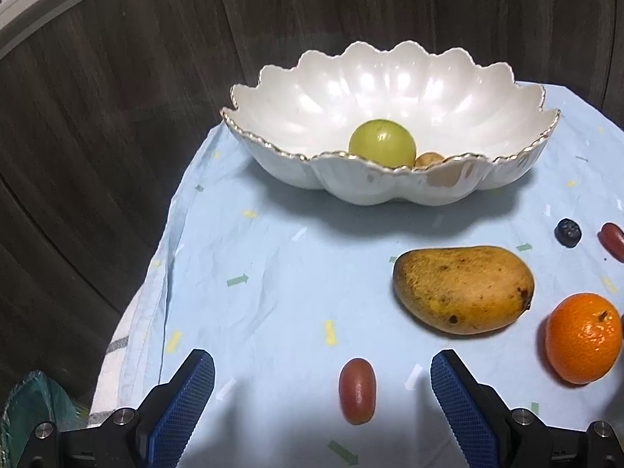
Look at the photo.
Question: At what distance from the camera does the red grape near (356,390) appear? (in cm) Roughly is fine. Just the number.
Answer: 13

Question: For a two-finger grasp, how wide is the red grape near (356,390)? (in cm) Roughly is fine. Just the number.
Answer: 2

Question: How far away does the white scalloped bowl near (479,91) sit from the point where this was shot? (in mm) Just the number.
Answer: 265

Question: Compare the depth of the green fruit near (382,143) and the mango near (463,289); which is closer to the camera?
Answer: mango

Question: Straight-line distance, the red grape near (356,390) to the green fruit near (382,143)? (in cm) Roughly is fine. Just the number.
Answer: 15

